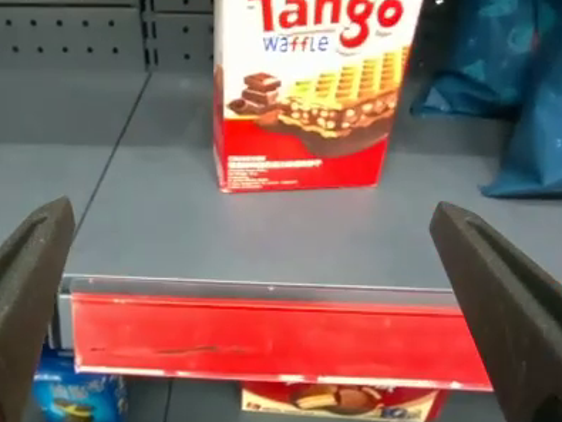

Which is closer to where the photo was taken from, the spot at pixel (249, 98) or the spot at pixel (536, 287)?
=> the spot at pixel (536, 287)
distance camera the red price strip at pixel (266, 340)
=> around 241 mm
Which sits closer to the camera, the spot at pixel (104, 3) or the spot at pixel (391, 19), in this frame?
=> the spot at pixel (391, 19)
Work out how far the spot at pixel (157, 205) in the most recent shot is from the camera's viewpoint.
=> around 273 mm
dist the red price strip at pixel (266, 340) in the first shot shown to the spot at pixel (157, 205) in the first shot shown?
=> around 102 mm
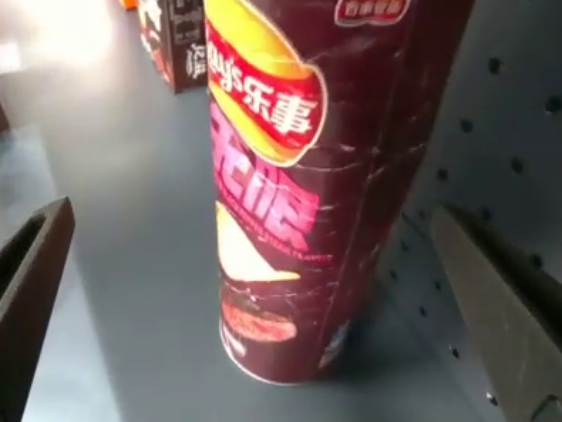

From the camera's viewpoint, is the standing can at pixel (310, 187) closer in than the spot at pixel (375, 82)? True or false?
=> false
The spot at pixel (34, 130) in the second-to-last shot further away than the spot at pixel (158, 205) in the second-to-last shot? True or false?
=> true
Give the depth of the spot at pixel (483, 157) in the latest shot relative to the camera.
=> around 183 mm
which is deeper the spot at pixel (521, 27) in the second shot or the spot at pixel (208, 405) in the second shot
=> the spot at pixel (208, 405) in the second shot
